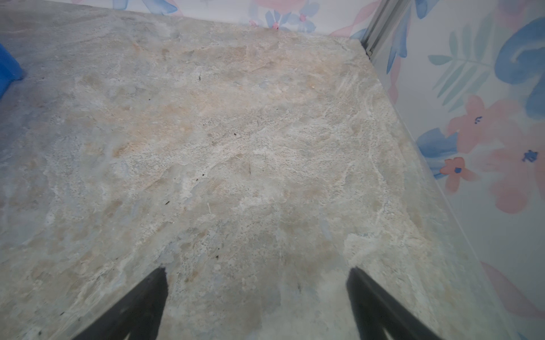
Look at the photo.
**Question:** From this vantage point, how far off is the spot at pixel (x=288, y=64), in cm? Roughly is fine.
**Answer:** 32 cm.

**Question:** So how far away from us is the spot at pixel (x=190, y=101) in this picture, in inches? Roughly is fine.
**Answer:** 10 in.

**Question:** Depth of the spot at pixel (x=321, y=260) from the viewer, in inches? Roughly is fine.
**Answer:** 7 in.

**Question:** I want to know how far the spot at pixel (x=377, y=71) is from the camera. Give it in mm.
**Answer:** 399 mm.

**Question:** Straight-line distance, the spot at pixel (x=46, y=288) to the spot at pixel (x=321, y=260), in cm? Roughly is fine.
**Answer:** 22 cm.

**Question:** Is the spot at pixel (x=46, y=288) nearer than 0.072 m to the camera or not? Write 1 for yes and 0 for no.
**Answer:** 0

